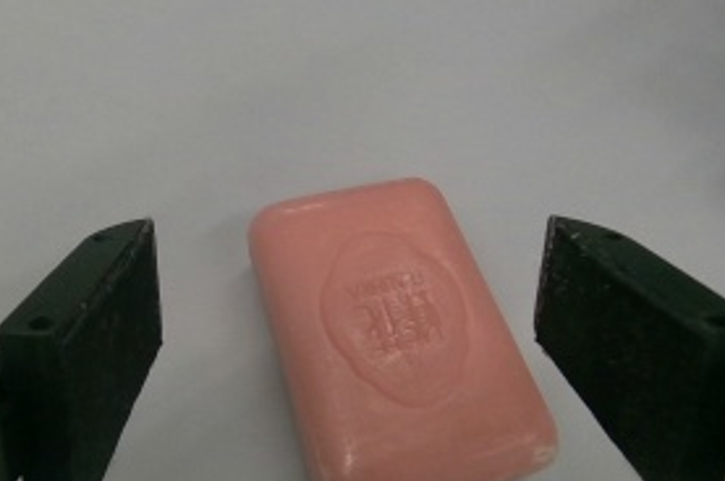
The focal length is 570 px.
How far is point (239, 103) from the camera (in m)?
0.198
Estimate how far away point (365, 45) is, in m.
0.216
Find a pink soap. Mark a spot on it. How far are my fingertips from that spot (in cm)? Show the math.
Where the fingertips would meet: at (339, 260), depth ≈ 11.4 cm
Pink soap: at (422, 419), depth ≈ 11.6 cm
Forward = object depth - fingertip depth = 11.6 - 11.4 = 0.2 cm
Right of the fingertips ≈ 1.7 cm
Down from the fingertips ≈ 3.3 cm
Straight-line distance = √(forward² + right² + down²) = √(0.2² + 1.7² + 3.3²) = 3.7 cm
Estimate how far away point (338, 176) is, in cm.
18.3
